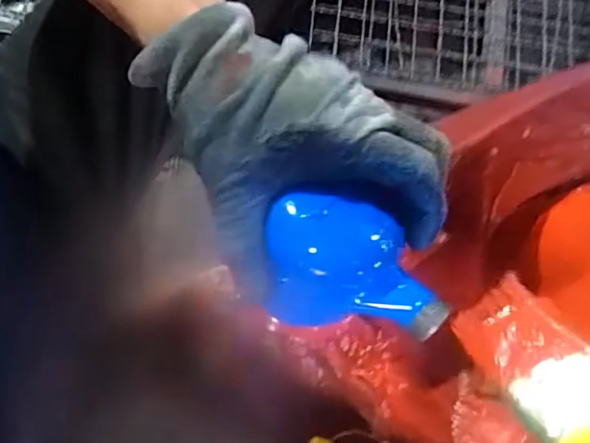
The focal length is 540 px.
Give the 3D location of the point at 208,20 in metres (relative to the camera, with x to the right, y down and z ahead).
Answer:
(-0.042, -0.095, 0.254)

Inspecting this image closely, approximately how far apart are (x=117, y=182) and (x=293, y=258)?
22.8 centimetres

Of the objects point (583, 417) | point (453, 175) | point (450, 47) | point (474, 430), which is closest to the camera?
point (583, 417)

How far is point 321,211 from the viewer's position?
263mm

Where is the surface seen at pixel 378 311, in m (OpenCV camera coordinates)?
(0.040, 0.046, 0.279)

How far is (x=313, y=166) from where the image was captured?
0.25 m

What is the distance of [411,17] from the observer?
2.562ft

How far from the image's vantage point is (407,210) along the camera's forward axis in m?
0.28

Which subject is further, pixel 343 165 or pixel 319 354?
pixel 319 354

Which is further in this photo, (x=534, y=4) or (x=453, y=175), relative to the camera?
(x=534, y=4)

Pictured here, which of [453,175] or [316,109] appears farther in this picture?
[453,175]

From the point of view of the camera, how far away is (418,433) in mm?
594

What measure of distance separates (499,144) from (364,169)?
1.382 ft

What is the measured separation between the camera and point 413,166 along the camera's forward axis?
259 mm

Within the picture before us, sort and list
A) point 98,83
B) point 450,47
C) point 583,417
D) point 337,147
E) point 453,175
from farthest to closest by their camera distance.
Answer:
point 450,47
point 453,175
point 98,83
point 337,147
point 583,417

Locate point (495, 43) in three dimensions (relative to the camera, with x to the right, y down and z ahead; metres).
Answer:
(0.266, -0.241, 0.788)

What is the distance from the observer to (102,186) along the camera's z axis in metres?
0.43

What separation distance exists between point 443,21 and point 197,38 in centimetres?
62.3

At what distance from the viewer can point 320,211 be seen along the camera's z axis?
10.35 inches

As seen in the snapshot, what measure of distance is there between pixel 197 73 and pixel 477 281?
480 millimetres

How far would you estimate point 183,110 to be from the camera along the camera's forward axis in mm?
262

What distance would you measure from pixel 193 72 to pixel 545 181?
19.35 inches

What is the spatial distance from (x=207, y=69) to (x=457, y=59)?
0.59m
